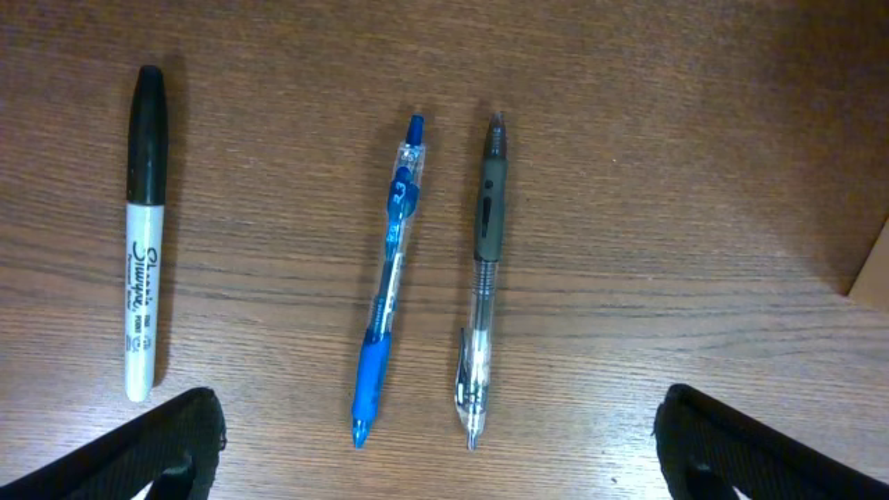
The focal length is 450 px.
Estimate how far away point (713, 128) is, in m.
0.182
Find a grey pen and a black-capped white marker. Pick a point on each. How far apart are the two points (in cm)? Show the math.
Grey pen: at (478, 278), depth ≈ 18.5 cm
Black-capped white marker: at (140, 238), depth ≈ 17.2 cm
Gap across the image ≈ 13.2 cm
Depth gap = 18.5 - 17.2 = 1.3 cm
Straight-line distance = √(gap across the image² + depth gap²) = √(13.2² + 1.3²) = 13.3 cm
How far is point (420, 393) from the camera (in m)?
0.203
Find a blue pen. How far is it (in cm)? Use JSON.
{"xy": [389, 278], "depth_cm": 18.1}
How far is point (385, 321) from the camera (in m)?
0.185
